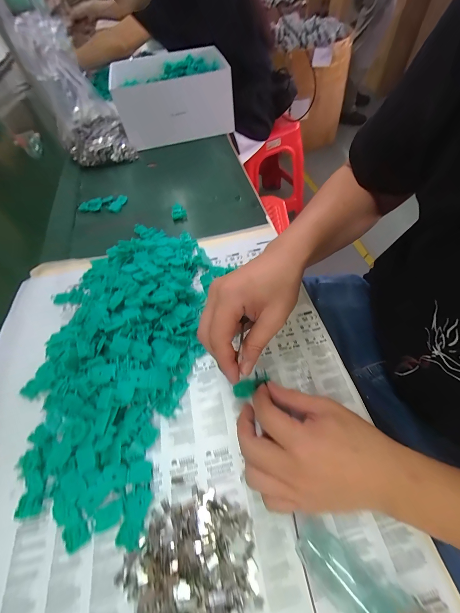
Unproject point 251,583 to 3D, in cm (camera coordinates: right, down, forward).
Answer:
(1.7, 22.2, 21.0)

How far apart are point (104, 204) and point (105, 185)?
134 millimetres

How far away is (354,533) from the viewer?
0.222 m

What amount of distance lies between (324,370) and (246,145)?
1049 mm

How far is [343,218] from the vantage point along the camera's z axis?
12.07 inches

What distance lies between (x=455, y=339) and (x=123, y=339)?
327 mm

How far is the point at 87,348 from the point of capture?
29.3 cm

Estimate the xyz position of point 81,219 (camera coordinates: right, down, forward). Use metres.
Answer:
(-0.278, -0.163, 0.482)

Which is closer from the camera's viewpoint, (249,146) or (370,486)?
(370,486)

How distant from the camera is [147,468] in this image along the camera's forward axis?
256mm

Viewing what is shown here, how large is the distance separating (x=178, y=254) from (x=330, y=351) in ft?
0.809

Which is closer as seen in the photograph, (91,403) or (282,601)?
(282,601)

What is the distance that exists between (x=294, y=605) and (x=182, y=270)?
1.122 feet

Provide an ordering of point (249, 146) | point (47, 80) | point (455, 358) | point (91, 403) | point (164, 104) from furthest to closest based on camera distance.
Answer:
point (249, 146) → point (164, 104) → point (47, 80) → point (91, 403) → point (455, 358)

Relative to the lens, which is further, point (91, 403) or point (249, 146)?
point (249, 146)

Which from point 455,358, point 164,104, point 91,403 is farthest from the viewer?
point 164,104

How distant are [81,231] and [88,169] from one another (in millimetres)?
185

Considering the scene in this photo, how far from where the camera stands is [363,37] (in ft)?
5.311

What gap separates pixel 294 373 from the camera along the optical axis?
29.7cm

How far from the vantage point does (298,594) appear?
0.207 meters

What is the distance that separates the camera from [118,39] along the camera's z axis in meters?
0.691

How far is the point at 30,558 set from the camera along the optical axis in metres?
0.233

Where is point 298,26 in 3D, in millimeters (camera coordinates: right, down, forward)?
(402, -1643, 1446)
